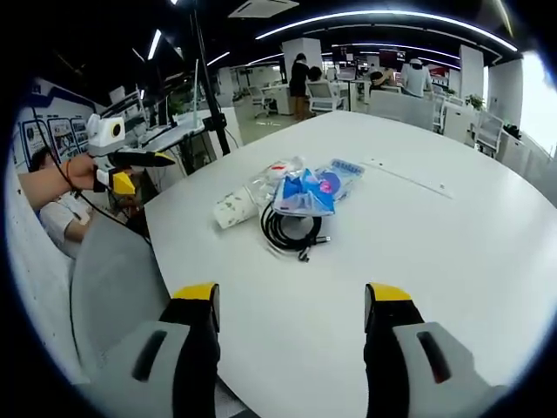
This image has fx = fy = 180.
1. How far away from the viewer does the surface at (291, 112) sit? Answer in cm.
Roughly 393.8 centimetres.
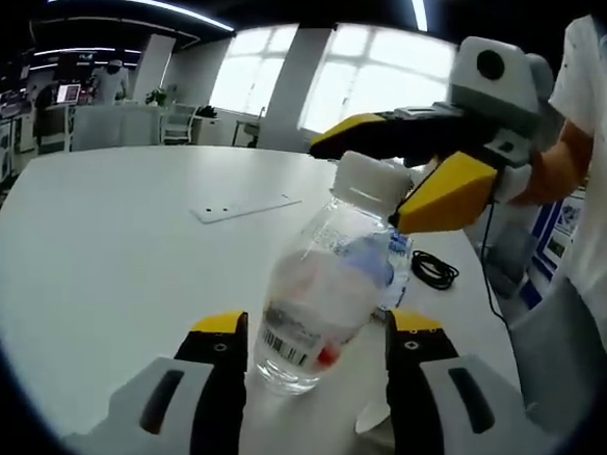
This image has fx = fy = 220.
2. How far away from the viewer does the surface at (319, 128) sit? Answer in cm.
Roughly 269.3 centimetres.
